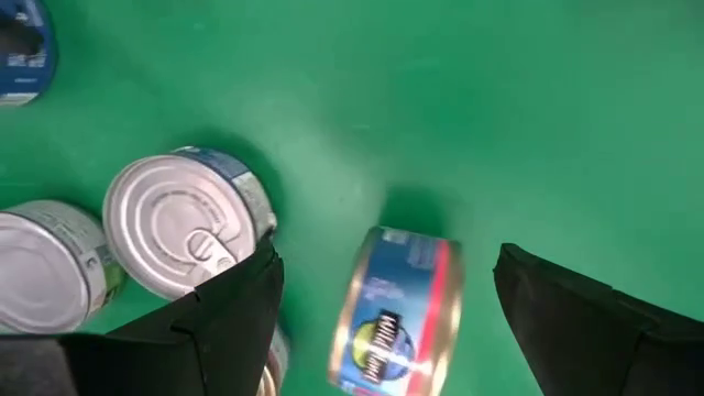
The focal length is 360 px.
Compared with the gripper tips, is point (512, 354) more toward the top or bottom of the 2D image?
Bottom
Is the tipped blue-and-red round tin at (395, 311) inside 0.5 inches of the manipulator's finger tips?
No
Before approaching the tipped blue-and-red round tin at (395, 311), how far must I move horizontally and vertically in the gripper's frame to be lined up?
0.2 inches to the right, then 1.1 inches down
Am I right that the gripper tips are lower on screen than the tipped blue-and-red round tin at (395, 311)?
No
